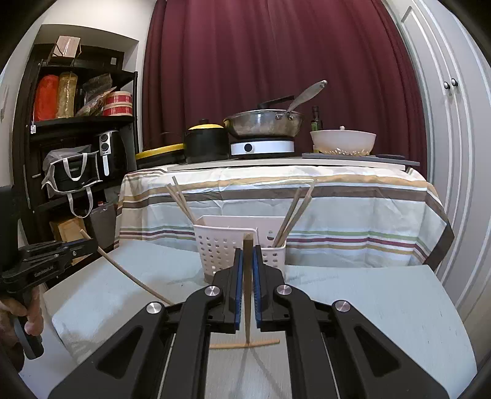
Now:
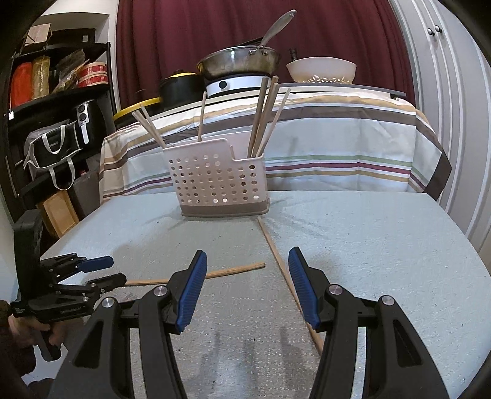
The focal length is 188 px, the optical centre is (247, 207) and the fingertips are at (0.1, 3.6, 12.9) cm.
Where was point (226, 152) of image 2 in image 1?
[253, 240]
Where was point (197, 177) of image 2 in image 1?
[224, 255]
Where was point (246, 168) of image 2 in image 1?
[270, 255]
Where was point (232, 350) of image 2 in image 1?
out of view
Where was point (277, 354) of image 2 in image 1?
out of view
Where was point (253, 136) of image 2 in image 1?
[281, 231]
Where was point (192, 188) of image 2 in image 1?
[218, 263]
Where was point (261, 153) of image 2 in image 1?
[285, 241]
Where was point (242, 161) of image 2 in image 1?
[267, 250]
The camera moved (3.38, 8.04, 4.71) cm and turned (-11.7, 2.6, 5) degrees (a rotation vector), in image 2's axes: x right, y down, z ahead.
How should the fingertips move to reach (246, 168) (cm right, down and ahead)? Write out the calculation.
Match in image 1: (270, 255)
Lens distortion: small
With the camera's turn undone = (270, 255) rotated by (11.7, -2.6, -5) degrees = (263, 214)
Disparity in y = 214 − 168 = 46 px
Pixels from centre = 214 − 207 = 7 px
Depth = (focal length × move down − pixels from centre × move ahead) / disparity = (188 × 8.04 − 7 × 4.71) / 46 = (1511.52 − 32.97) / 46 = 1478.55 / 46 = 32.1 cm
Right of the camera = (x − centre x) × depth / focal length = (246 − 247) × 32.1 / 188 = -0.2 cm
Down from the camera = (y − centre y) × depth / focal length = (168 − 207) × 32.1 / 188 = -6.7 cm
From the fingertips = (right, down, depth) − fingertips = (-0.2, -6.7, 32.1) − (0.1, 3.6, 12.9) = (-0.3, -10.3, 19.2) cm
Between the fingers? no
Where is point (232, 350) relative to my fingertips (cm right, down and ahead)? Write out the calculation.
Match in image 1: out of view, so can't triangulate
Depth by eye ≈ 13.9 cm
Right of the camera ≈ -1.4 cm
Down from the camera ≈ 13.5 cm
From the fingertips = (right, down, depth) − fingertips = (-1.4, 13.5, 13.9) − (0.1, 3.6, 12.9) = (-1.5, 9.9, 1.0) cm
Between the fingers? no
